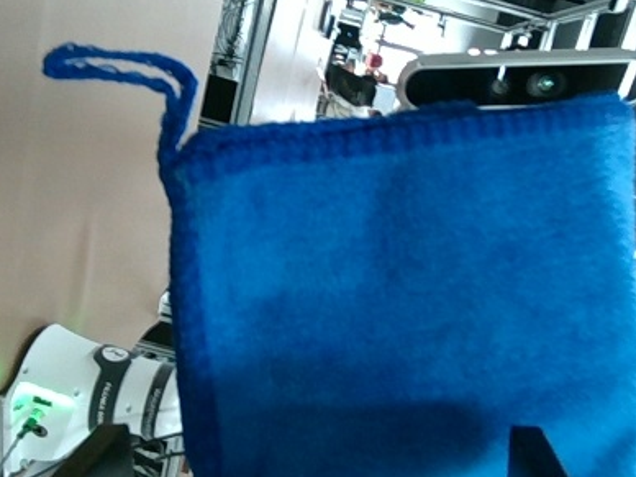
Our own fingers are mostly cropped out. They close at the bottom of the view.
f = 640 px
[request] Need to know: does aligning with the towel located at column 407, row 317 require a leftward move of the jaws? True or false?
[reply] False
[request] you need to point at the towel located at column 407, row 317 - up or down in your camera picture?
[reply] Up
